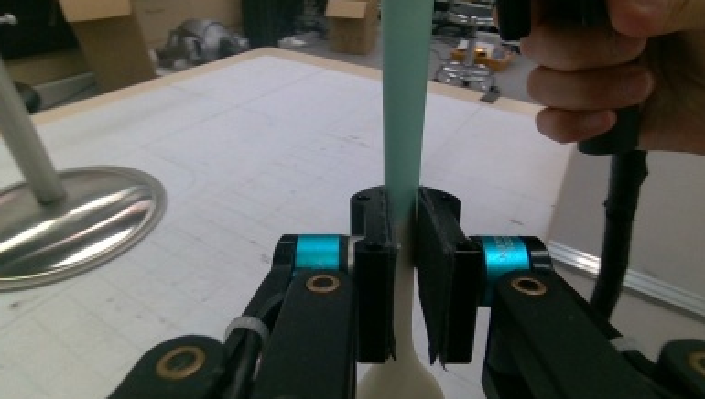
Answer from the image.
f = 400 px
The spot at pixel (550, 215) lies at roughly 12.9 in from the camera.
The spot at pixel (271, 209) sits 12.7 in from the camera.
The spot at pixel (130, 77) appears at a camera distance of 84.4 in.
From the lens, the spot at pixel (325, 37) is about 132.5 in away.
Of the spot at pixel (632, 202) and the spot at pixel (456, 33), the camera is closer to the spot at pixel (632, 202).
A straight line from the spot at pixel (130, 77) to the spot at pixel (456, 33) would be 96.2 in long.
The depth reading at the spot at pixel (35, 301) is 9.5 in.
